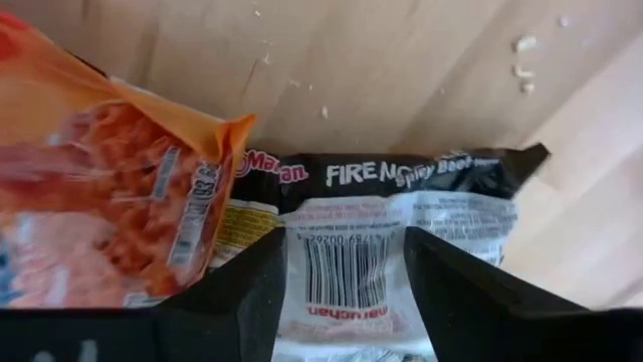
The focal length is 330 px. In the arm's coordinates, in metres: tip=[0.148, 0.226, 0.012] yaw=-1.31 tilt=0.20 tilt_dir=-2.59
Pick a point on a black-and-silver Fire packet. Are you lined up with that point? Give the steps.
Black-and-silver Fire packet: at (402, 216)
Where the gripper would land: (350, 237)
Error right in the picture ~ 0.016 m
Error up in the picture ~ 0.009 m
Picture right, in the arm's axes = (cos(yaw), sin(yaw)) = (cos(-1.31), sin(-1.31)) = (0.258, -0.966)
Picture up, in the arm's axes = (-sin(yaw), cos(yaw)) = (0.966, 0.258)
Move = error right * picture right + error up * picture up = 0.016 * (0.258, -0.966) + 0.009 * (0.966, 0.258) = (0.013, -0.013) m
Goal = tip + move = (0.148, 0.226) + (0.013, -0.013) = (0.161, 0.213) m
Distance to move = sqrt(0.013**2 + (-0.013)**2) = 0.018 m
Lined up (within 0.02 m)? 0.018 < 0.02, so yes
